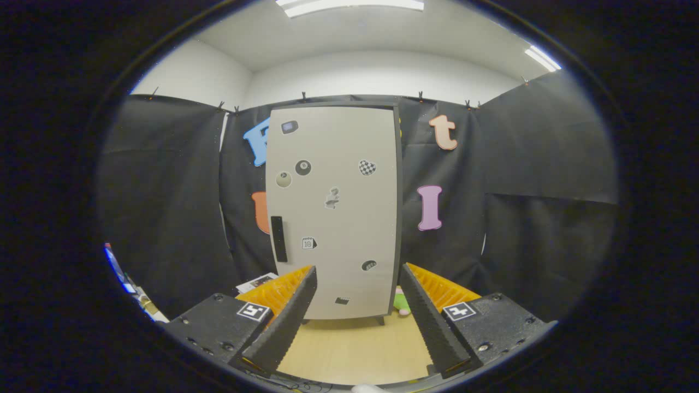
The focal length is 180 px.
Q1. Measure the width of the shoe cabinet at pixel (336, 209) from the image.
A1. 37.7 cm

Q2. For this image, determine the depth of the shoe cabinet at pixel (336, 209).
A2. 48.8 cm

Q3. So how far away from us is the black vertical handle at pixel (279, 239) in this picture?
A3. 47.4 cm

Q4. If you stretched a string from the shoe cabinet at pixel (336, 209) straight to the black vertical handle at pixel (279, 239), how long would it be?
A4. 19.3 cm

